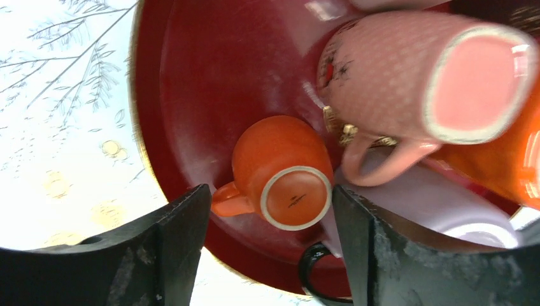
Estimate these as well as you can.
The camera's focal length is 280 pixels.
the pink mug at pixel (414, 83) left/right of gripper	right
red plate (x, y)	(191, 83)
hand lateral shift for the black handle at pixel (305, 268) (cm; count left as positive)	-2.6
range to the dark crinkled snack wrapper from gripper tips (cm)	Not in view
